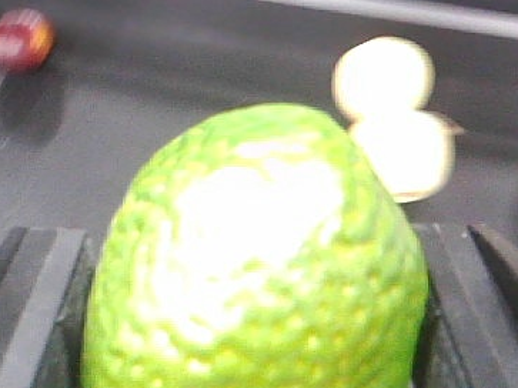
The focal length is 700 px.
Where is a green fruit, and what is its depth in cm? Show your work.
Position in the image: (261, 287)
Endpoints: (96, 279), (425, 279)
Span in the image = 425 - 96 = 329 px
Actual span ≈ 5.2 cm
Depth = focal length · actual span / span in the image = 700 · 5.2 / 329 = 11.1 cm
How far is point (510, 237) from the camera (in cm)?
60.7
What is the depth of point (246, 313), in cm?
10.1
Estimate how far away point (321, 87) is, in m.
0.746
